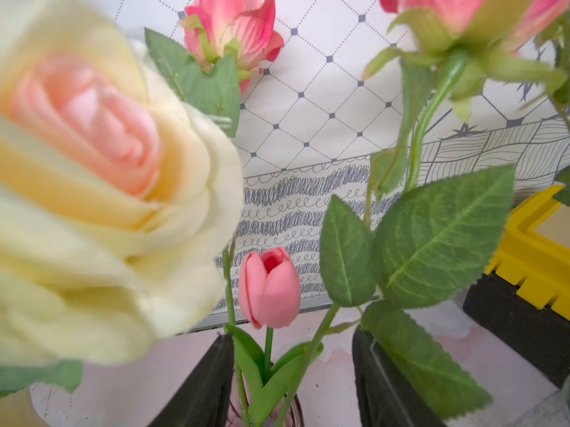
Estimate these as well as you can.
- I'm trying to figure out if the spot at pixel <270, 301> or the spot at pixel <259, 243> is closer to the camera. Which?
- The spot at pixel <270, 301>
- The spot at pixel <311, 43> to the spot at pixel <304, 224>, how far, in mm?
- 224 mm
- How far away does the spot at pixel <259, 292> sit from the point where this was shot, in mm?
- 125 mm
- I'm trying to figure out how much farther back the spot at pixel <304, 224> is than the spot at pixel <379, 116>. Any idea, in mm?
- 88 mm
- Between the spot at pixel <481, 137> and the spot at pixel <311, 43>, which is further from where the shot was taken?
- The spot at pixel <481, 137>
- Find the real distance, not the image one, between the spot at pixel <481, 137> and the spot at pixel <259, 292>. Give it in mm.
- 363 mm
